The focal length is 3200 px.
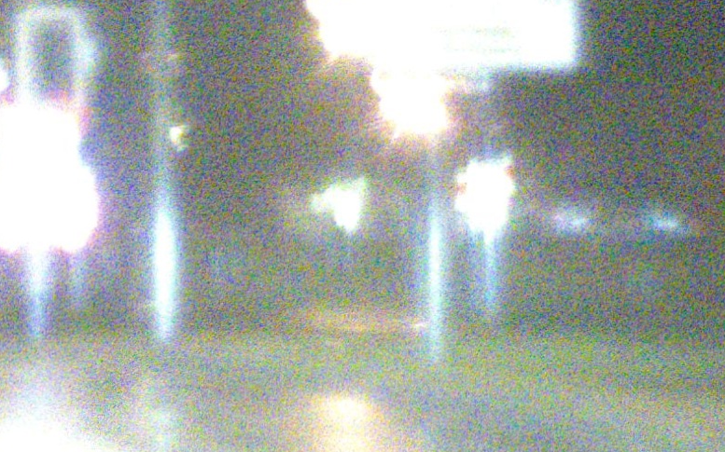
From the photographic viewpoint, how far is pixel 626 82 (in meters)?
24.8

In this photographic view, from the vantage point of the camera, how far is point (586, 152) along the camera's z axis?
2470 cm

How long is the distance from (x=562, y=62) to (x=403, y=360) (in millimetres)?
3716

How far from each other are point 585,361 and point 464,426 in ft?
12.8

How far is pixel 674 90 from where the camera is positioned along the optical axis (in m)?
24.8

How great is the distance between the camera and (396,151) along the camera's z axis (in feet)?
79.6

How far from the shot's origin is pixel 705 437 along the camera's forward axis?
60.6 ft

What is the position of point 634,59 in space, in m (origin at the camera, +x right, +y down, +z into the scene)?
(2.11, -1.29, 24.83)

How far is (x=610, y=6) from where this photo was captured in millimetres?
24749

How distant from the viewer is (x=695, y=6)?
24.8 metres

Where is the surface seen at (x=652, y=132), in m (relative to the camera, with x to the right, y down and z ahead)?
(2.24, -0.72, 24.73)

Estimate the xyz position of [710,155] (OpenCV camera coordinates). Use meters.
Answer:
(2.69, -0.54, 24.67)

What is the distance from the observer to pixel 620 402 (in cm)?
2182

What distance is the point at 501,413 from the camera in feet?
80.7
